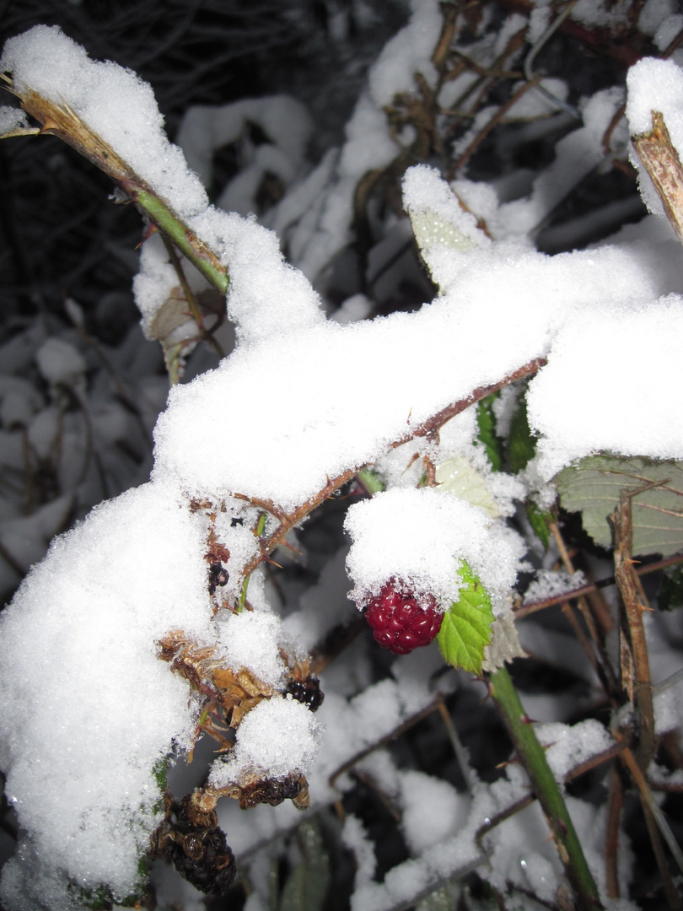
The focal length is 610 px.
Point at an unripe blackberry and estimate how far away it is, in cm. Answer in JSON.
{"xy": [402, 618], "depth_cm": 12.1}
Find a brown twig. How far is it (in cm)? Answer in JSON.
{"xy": [351, 471], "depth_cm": 12.3}
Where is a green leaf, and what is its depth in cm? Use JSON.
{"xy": [467, 624], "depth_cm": 12.9}
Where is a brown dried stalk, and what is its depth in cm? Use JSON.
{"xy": [635, 626], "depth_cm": 14.9}
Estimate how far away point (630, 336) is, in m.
0.12
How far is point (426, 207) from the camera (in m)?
0.16
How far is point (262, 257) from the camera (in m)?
0.15
